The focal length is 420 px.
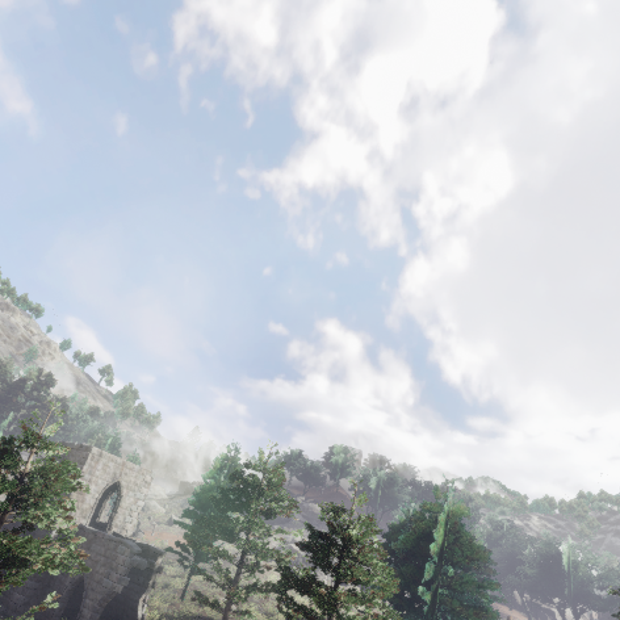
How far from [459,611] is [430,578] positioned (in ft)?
8.13

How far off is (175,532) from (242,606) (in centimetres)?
2980

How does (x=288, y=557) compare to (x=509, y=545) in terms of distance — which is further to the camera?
(x=509, y=545)

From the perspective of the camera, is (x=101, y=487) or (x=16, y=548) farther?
(x=101, y=487)

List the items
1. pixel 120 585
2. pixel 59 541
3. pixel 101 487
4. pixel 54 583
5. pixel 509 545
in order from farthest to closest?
1. pixel 509 545
2. pixel 101 487
3. pixel 54 583
4. pixel 120 585
5. pixel 59 541

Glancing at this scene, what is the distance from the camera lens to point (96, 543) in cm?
2242

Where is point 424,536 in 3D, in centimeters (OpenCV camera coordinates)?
(652, 1340, 2417)

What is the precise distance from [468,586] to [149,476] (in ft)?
71.1

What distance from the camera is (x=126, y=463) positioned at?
91.1 feet

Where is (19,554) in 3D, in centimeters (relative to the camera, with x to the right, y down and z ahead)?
(-917, 778, 1180)

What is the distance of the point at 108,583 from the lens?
20.5m

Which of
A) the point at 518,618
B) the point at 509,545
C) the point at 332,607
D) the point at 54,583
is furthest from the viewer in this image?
the point at 509,545

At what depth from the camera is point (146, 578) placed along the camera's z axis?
23299 mm

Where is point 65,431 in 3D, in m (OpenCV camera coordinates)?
(-44.11, 22.32, 69.75)

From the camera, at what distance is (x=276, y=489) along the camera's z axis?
24.7m

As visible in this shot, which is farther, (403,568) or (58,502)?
(403,568)

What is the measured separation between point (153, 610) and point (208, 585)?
805cm

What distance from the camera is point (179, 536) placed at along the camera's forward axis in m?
53.5

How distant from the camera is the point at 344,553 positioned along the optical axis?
16741 millimetres

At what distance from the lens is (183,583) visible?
31.3m

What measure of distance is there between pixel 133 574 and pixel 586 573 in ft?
193

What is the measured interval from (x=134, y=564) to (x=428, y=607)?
617 inches

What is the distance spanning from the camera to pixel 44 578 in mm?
22097
